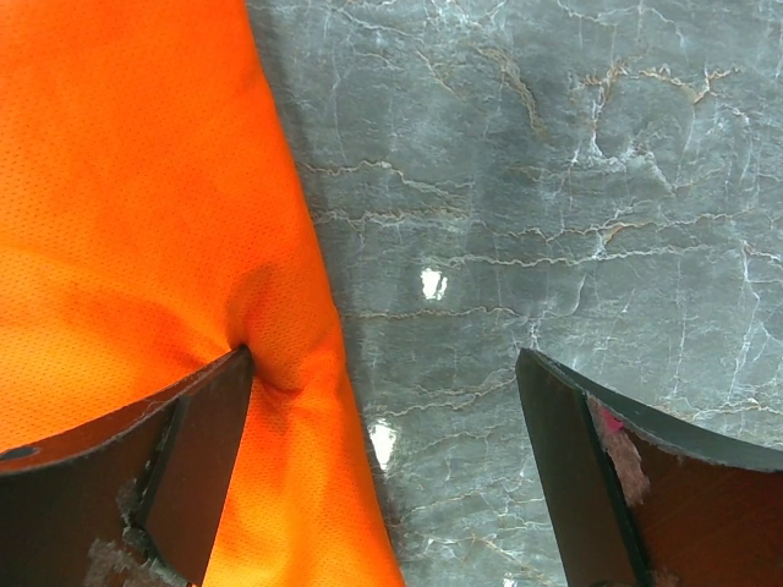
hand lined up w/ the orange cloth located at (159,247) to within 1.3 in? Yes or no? no
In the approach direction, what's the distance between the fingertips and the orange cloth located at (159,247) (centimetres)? 1.6 cm
